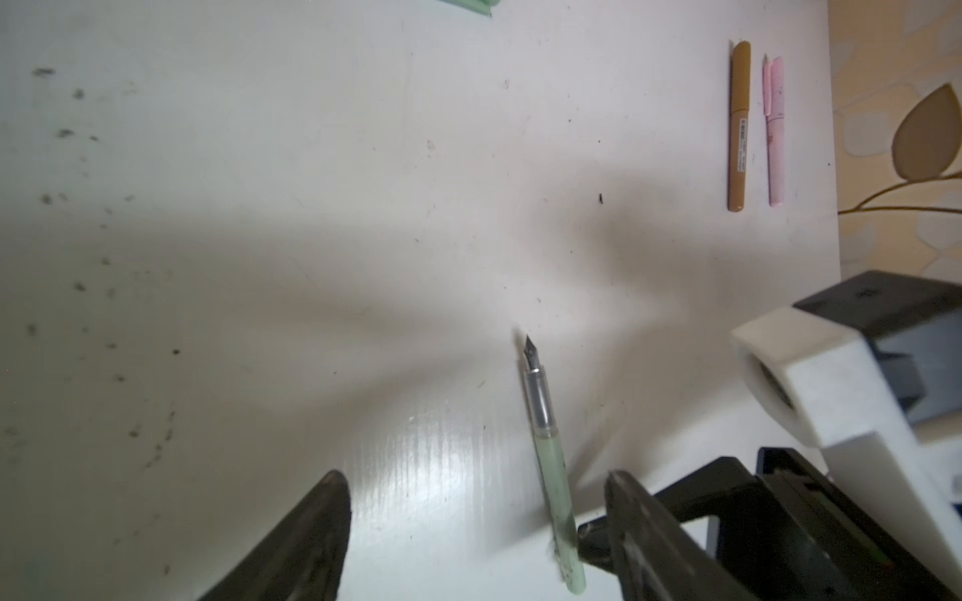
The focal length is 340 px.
From the camera's viewpoint, would 'go left of the green pen at (x=546, y=447)' be a good hint for finding the pink cap at (x=774, y=85)?
a. no
b. yes
a. no
Where should a robot be, left or right of the brown cap at (x=742, y=78), to push it away from the side edge of the picture it's nearest?
a. left
b. right
b. right
To set a block down between the green pen at (x=546, y=447) and the brown cap at (x=742, y=78) in the image, which side of the green pen at (x=546, y=447) should it go on, left or right?
a. left
b. right
b. right
If the image is covered over from the top downward, is the green pen at (x=546, y=447) hidden before the pink cap at (x=774, y=85)?
a. yes
b. no
b. no
If the two objects were actually the same size, which would look bigger in the image, the brown cap at (x=742, y=78) or the green pen at (x=546, y=447)?
a. the green pen
b. the brown cap
a. the green pen
